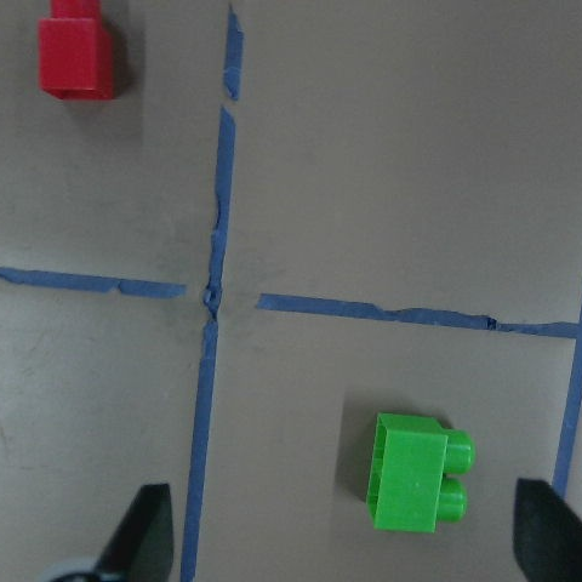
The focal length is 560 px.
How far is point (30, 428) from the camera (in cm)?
36.3
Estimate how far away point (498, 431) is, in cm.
37.0
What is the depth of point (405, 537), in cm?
37.8
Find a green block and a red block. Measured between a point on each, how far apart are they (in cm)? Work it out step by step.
Green block: pixel (410, 496), depth ≈ 33.9 cm
Red block: pixel (75, 45), depth ≈ 30.4 cm
Offset across the image ≈ 31.8 cm
Depth offset = 33.9 - 30.4 = 3.5 cm
Distance = √(offset across the image² + depth offset²) = √(31.8² + 3.5²) = 32.0 cm
